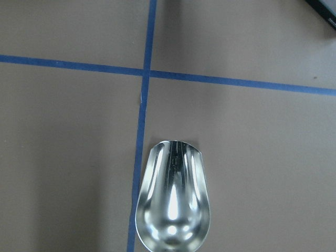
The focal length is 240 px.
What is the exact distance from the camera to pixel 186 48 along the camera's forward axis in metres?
0.355

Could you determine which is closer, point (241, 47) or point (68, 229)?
point (68, 229)

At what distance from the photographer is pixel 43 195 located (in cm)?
33.4

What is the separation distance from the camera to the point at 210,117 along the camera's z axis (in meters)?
0.358

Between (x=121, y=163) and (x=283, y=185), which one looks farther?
(x=283, y=185)

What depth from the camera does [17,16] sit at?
332 mm

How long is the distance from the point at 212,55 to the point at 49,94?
23.8 centimetres

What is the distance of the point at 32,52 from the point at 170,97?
200 millimetres

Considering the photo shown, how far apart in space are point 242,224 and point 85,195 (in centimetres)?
23.4

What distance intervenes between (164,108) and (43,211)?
219mm

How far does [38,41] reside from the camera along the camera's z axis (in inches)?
13.16

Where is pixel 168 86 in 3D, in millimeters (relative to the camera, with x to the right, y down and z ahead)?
(-1, -56, 352)

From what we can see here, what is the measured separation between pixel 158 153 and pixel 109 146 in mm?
71

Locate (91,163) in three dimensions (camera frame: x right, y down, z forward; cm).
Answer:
(-10.9, 5.3, 34.1)

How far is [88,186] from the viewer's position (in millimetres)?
340

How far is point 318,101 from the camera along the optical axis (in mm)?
375

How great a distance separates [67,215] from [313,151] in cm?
37.5

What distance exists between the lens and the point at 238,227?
36.1cm

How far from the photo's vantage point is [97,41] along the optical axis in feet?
1.122

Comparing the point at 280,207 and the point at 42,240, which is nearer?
the point at 42,240

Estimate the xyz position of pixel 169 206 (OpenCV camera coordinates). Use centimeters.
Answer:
(0.2, 10.8, 32.5)
